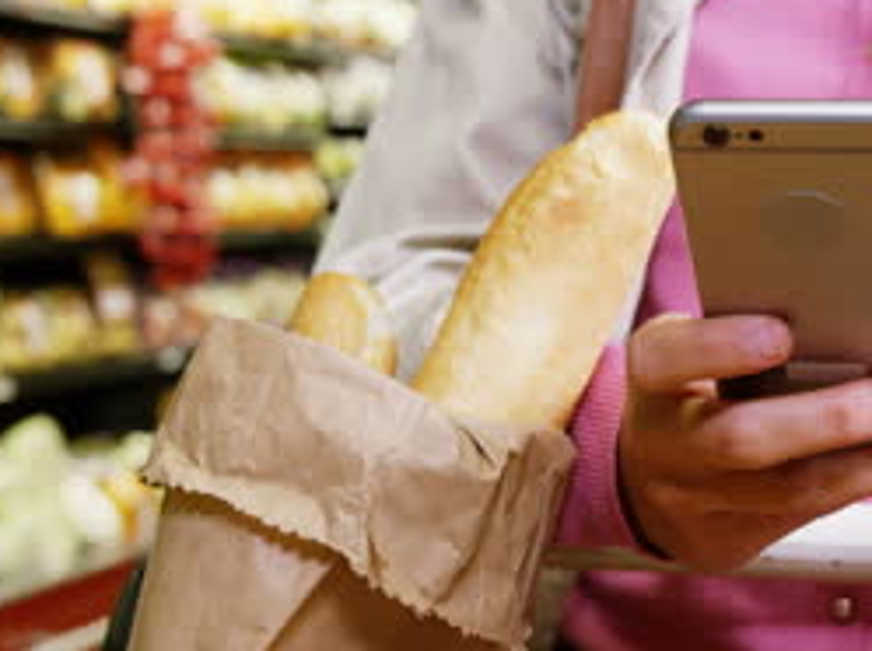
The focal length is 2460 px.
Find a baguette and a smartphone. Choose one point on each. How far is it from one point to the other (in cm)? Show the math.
Baguette: at (551, 278), depth ~ 75.5 cm
Smartphone: at (817, 236), depth ~ 66.2 cm
Offset in the image plane ~ 7.5 cm
Depth offset = 75.5 - 66.2 = 9.3 cm
Distance = sqrt(offset in the image plane**2 + depth offset**2) = sqrt(7.5**2 + 9.3**2) = 11.9 cm
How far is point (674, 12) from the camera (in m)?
0.825
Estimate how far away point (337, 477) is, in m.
0.695
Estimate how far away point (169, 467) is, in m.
0.701
